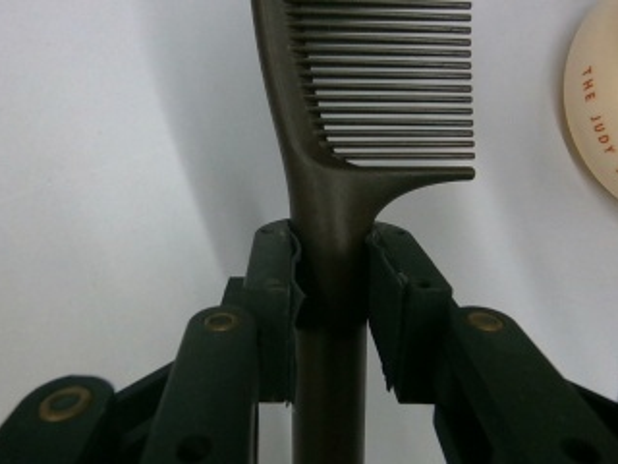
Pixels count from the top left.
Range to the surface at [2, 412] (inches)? The camera is 5.1in from the surface at [2, 412].
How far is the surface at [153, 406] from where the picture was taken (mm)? 64mm or so.
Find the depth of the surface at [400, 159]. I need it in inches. It's roughly 3.4in from the lens.
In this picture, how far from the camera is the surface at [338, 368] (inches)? 3.6in or so.
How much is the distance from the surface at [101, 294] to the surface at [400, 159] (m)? approx 0.109m
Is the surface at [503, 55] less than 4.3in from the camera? no
